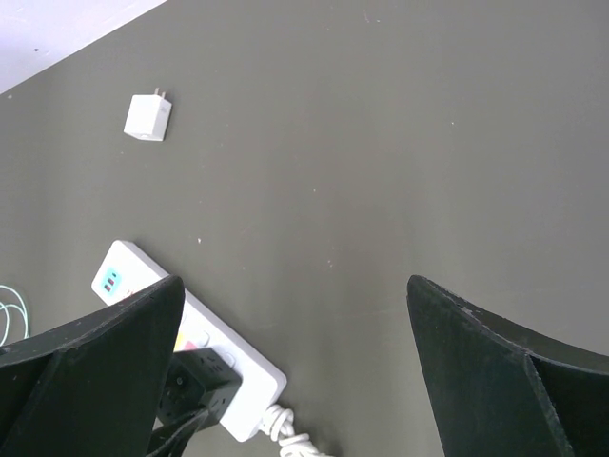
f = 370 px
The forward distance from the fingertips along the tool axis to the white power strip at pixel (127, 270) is 19.4 centimeters.
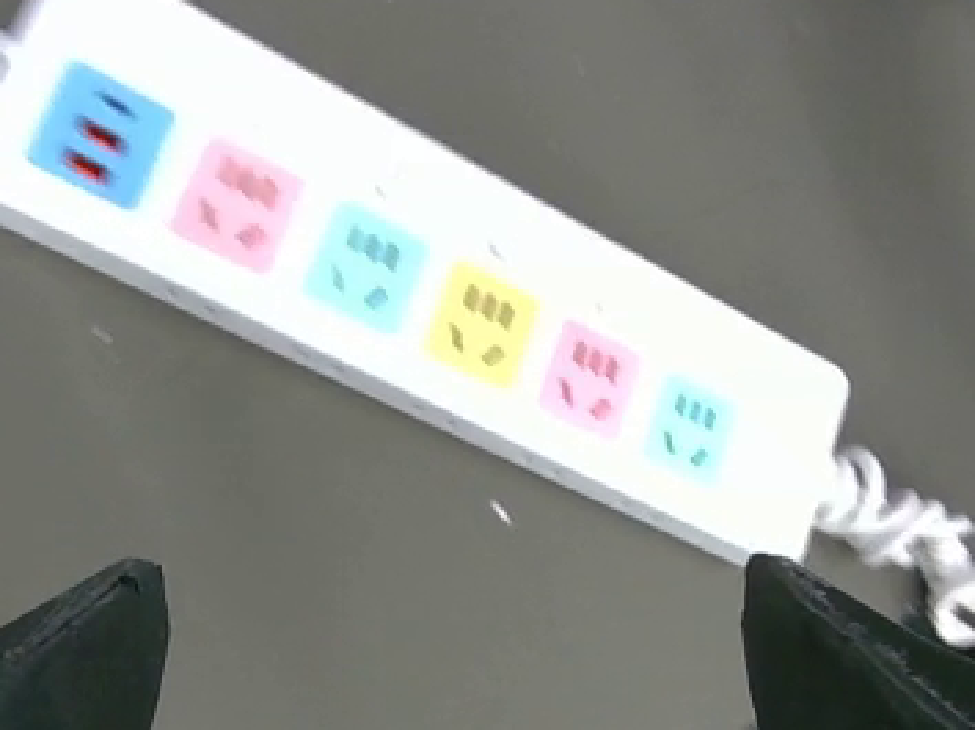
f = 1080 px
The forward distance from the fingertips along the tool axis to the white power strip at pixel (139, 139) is 17.8 centimeters.
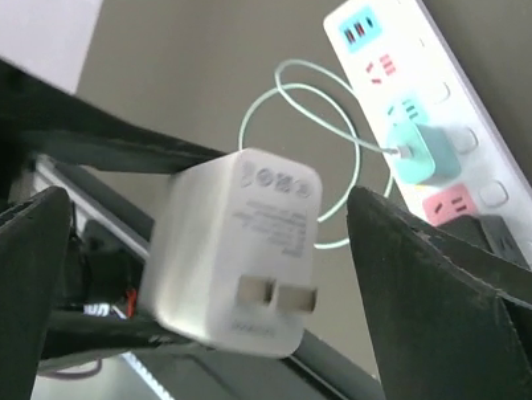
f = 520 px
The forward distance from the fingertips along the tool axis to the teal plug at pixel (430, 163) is 11.9 centimeters.
